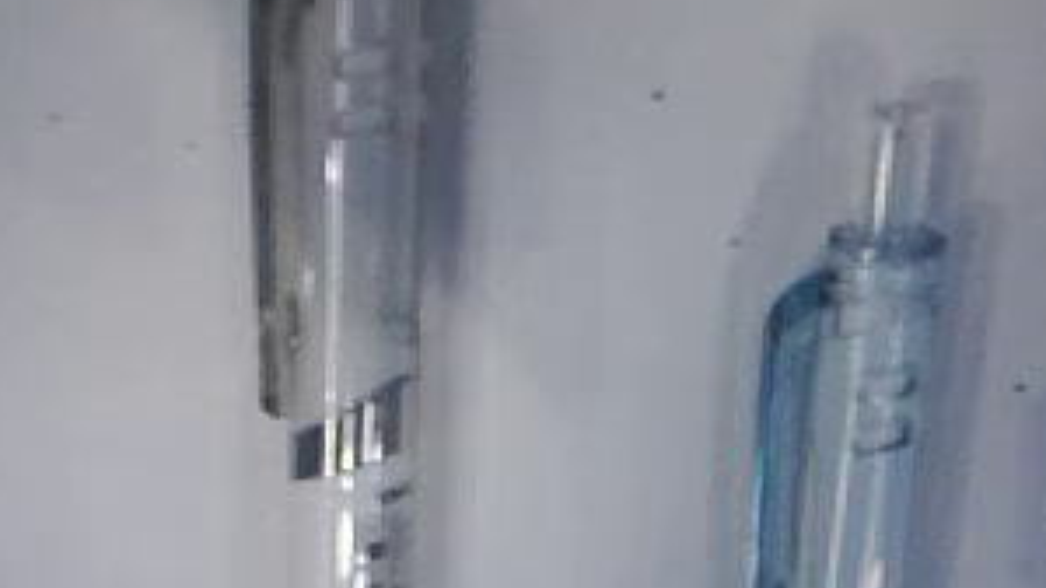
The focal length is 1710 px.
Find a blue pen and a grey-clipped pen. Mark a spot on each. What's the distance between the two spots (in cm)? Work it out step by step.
Blue pen: at (851, 323), depth ~ 15.4 cm
Grey-clipped pen: at (337, 5), depth ~ 14.5 cm
Gap across the image ~ 5.1 cm
Depth gap = 15.4 - 14.5 = 0.9 cm
Distance = sqrt(gap across the image**2 + depth gap**2) = sqrt(5.1**2 + 0.9**2) = 5.2 cm
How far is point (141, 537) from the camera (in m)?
0.174
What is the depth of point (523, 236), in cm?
16.1
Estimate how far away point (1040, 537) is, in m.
0.169
